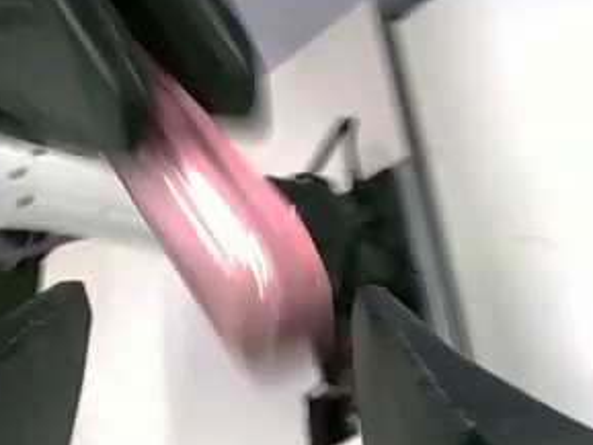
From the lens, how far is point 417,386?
0.097m

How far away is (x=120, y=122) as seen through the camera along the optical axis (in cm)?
11.7

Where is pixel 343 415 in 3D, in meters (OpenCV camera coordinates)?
(0.036, 0.149, 0.632)

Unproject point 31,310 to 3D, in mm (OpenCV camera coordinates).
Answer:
(-42, 14, 124)

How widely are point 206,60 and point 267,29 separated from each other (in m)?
0.688

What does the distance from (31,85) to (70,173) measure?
380 mm

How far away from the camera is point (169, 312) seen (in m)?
0.841

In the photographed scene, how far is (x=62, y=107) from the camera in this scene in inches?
5.19

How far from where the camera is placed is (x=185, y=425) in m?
0.762

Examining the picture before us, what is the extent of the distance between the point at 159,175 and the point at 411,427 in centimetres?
5.2

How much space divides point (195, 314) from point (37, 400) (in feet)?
2.283

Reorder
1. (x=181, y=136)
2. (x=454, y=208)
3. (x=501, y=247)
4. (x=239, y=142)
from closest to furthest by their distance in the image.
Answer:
1. (x=181, y=136)
2. (x=501, y=247)
3. (x=454, y=208)
4. (x=239, y=142)

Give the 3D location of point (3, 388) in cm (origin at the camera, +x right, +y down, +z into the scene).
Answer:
(-3.7, 2.1, 10.1)

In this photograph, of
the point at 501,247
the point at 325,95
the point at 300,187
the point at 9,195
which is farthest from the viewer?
the point at 325,95

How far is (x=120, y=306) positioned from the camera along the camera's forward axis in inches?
36.05

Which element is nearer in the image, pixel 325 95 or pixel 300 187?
pixel 300 187

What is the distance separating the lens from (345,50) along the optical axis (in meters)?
0.766

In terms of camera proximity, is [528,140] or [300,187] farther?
[528,140]

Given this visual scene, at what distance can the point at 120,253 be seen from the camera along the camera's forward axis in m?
0.953

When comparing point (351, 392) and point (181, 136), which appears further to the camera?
point (351, 392)

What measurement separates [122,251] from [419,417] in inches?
34.82

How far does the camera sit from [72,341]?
142 millimetres

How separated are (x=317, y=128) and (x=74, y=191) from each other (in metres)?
0.305
